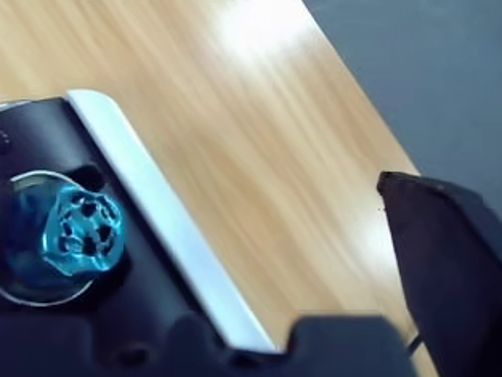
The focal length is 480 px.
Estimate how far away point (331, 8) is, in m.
1.608
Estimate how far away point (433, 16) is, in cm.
175.5
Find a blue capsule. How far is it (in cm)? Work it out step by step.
Position in the image: (66, 235)
Endpoints: (72, 275), (97, 192)
Size in the image = √((97 − 72)² + (275 − 192)²) = 87 px
Actual size ≈ 2.4 cm
Distance from the camera = focal length × actual size ÷ size in the image = 480 × 2.4 ÷ 87 = 13.2 cm
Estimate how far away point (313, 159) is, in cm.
44.0
